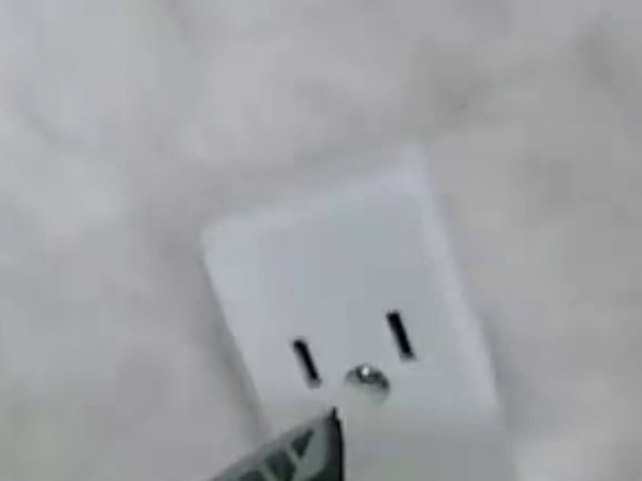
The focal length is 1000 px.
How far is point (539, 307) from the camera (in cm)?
14.1
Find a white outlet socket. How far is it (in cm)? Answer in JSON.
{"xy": [338, 281], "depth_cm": 13.5}
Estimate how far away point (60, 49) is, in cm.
12.9
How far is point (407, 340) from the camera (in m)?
0.14
